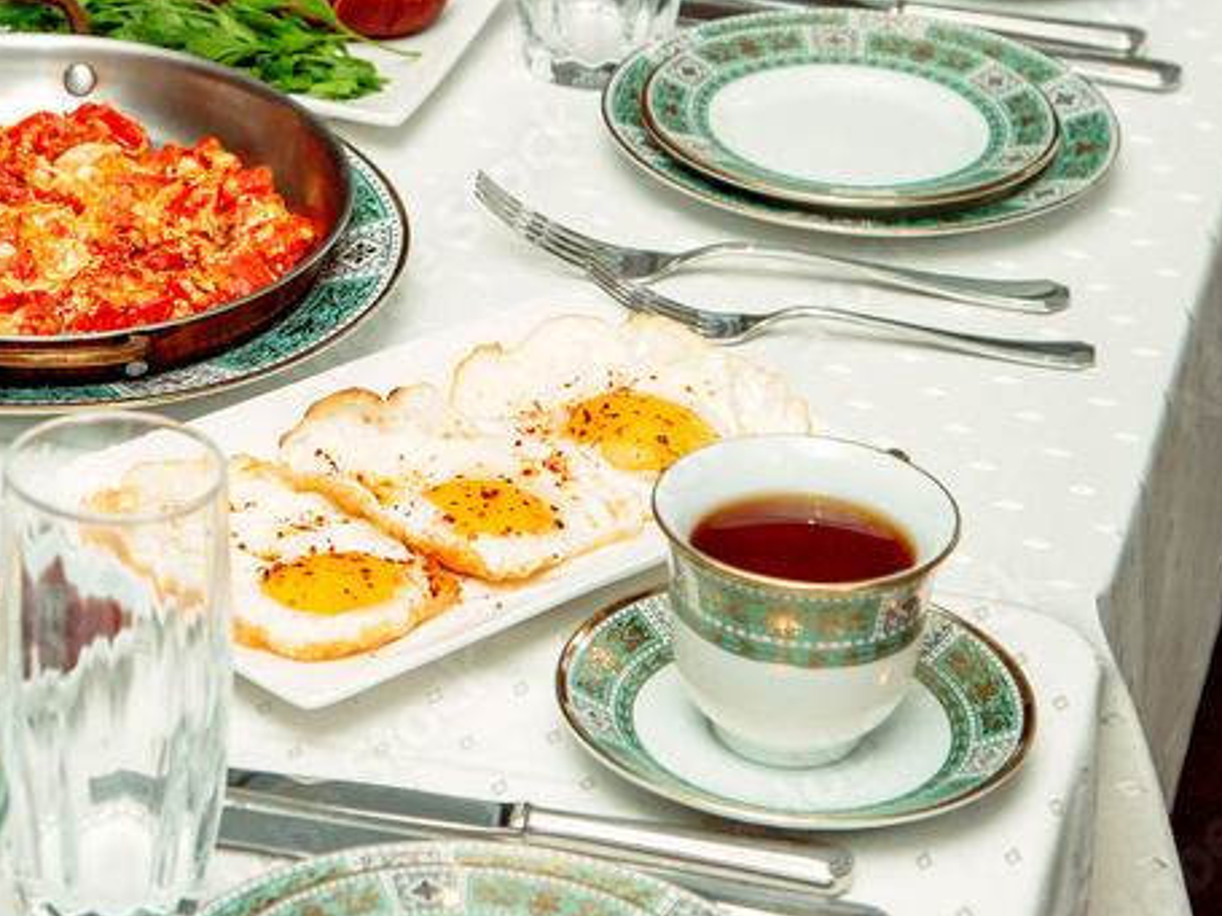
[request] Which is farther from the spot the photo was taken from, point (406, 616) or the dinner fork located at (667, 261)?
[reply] dinner fork located at (667, 261)
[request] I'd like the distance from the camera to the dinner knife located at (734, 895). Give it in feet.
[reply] 4.1
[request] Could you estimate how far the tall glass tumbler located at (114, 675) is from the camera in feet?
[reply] 3.9
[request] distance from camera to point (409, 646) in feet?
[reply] 4.3
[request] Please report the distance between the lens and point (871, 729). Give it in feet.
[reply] 4.2
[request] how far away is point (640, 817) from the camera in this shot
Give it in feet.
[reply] 4.2
